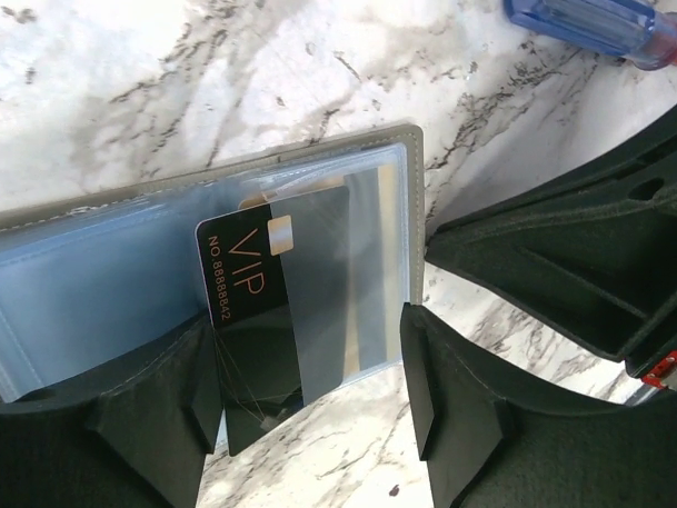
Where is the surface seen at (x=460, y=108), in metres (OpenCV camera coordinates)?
(0.048, -0.058, 0.173)

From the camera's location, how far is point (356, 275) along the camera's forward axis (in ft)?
0.543

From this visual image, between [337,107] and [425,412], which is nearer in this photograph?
[425,412]

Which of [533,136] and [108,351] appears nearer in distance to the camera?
[108,351]

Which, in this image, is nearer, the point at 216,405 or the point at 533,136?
the point at 216,405

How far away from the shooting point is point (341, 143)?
0.153 meters

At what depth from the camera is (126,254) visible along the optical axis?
126mm

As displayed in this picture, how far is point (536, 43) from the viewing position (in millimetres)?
180

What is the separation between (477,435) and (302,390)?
104 mm

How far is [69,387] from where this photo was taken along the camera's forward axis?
0.075 metres

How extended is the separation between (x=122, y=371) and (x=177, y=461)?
0.025 metres

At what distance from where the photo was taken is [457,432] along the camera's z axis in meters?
0.083

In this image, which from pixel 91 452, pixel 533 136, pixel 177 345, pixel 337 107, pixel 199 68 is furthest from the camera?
pixel 533 136

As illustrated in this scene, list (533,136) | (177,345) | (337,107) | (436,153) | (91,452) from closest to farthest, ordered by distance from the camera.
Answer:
(91,452)
(177,345)
(337,107)
(436,153)
(533,136)

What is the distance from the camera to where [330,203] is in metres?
0.149

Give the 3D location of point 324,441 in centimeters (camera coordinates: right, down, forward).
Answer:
(-0.7, 9.0, 20.7)

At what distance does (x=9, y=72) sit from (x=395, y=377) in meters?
0.187

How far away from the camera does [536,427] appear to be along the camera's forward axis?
5.1 centimetres

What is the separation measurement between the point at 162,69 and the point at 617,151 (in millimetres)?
149

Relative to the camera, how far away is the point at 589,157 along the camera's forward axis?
22.6 cm

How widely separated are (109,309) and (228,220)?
46 millimetres

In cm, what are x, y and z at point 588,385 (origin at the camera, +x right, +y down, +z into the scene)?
(19.3, 10.1, 33.3)

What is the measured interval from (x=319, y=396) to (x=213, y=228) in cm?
8.8
